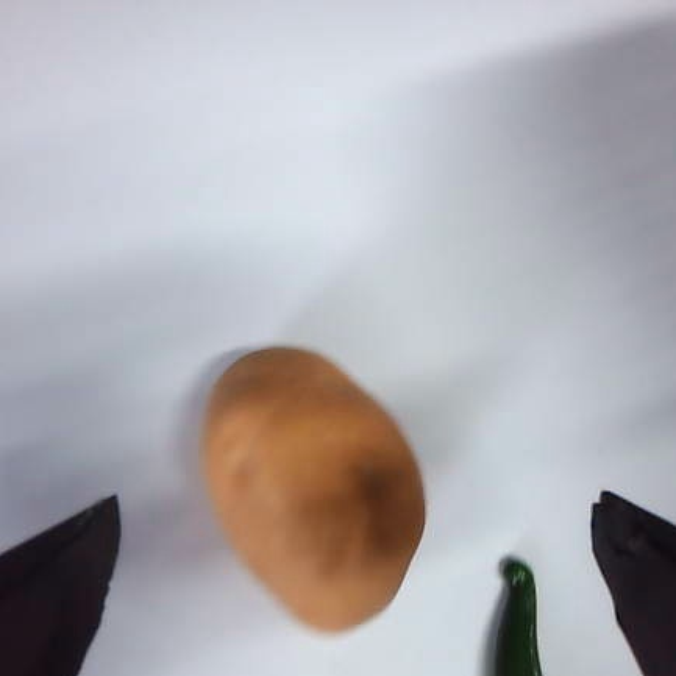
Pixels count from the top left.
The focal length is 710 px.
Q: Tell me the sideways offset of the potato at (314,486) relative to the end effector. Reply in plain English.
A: 0.013 m left, approximately.
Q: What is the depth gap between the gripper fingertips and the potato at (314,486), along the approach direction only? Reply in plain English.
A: 0.064 m in the pointing direction.
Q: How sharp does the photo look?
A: Rather blurry and soft.
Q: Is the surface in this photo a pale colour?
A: Yes, the surface is whitish.
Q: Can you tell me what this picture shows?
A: A brown potato-like object and part of a curved green item lie on a white surface, with two dark gripper fingers at the lower edges.
